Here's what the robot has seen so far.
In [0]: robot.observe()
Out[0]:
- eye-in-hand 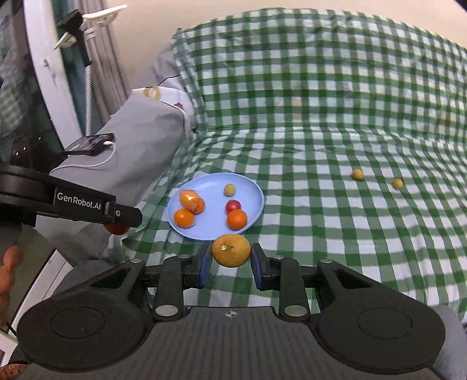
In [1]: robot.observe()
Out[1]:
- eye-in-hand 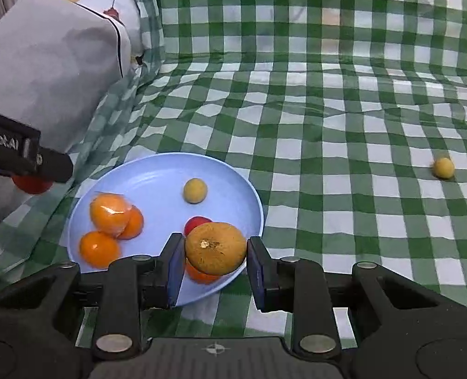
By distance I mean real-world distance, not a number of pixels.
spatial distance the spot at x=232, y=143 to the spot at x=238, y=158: 1 inch
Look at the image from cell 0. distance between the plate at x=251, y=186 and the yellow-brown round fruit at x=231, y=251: 13 inches
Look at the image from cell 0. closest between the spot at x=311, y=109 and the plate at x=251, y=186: the plate at x=251, y=186
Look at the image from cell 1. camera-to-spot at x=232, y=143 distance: 17 inches
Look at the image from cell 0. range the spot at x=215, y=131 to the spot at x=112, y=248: 21 inches
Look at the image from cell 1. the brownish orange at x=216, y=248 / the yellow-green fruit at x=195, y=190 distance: 9 inches
